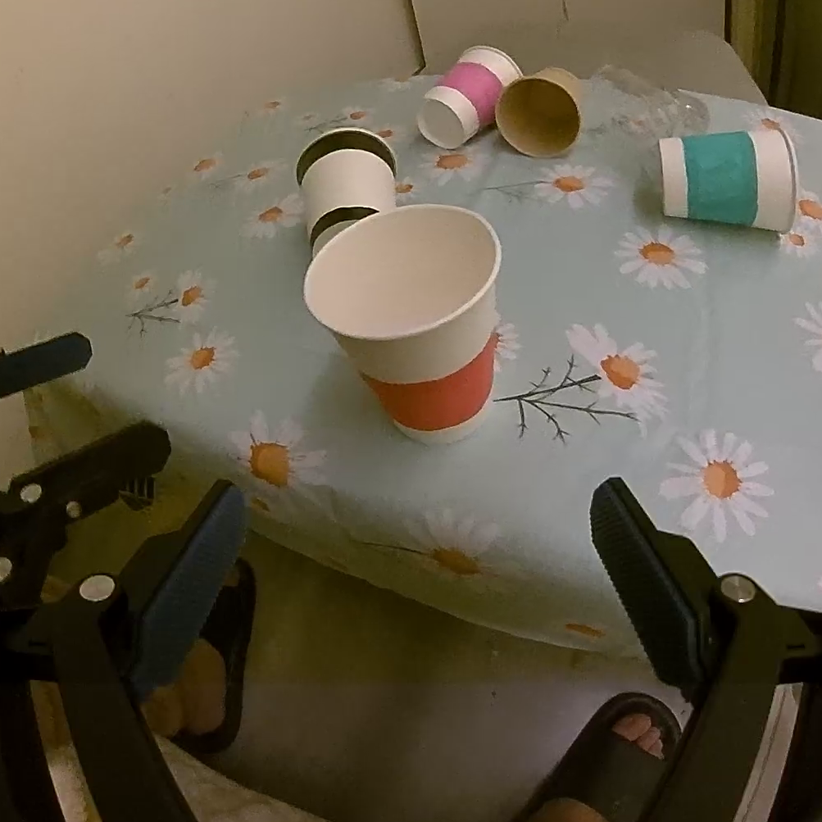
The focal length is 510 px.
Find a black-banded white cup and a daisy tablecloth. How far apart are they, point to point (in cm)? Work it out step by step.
Black-banded white cup: at (347, 184), depth ~ 29.9 cm
Daisy tablecloth: at (748, 401), depth ~ 21.1 cm
Gap across the image ~ 24.5 cm
Depth gap = 29.9 - 21.1 = 8.8 cm
Total distance = sqrt(gap across the image**2 + depth gap**2) = sqrt(24.5**2 + 8.8**2) = 26.0 cm
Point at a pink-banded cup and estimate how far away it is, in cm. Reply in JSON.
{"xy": [465, 94], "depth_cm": 38.1}
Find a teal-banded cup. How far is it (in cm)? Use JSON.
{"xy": [728, 180], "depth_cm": 25.4}
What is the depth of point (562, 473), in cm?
21.3
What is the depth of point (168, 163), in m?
0.819
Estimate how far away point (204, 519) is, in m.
0.094
